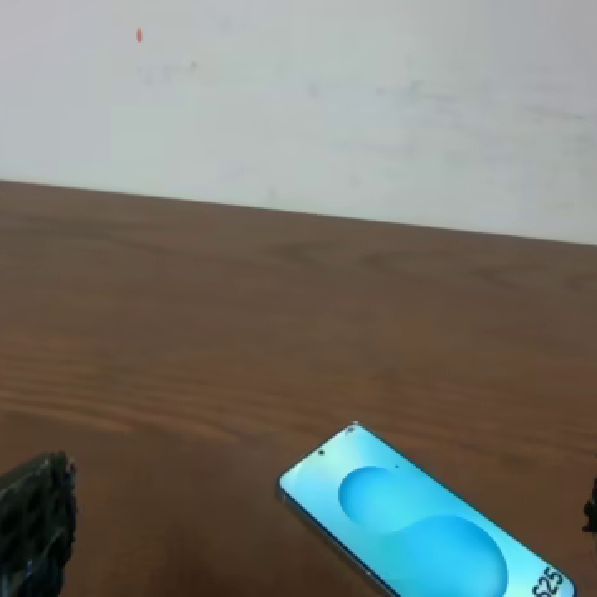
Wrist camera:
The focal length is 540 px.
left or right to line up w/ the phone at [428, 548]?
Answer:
right
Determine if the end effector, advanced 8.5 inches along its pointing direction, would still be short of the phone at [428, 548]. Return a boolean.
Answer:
False
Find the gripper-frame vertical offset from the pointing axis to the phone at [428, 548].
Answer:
Down by 6.0 inches
